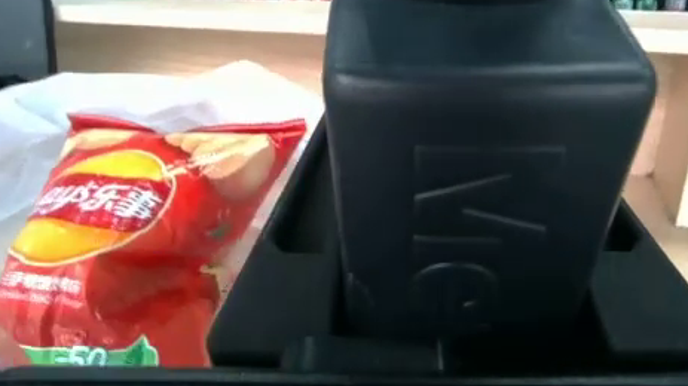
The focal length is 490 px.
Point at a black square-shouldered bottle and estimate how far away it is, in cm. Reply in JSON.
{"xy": [489, 80], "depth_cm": 4.9}
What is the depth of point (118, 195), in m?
0.247
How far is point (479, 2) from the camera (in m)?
0.057
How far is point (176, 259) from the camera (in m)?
0.262
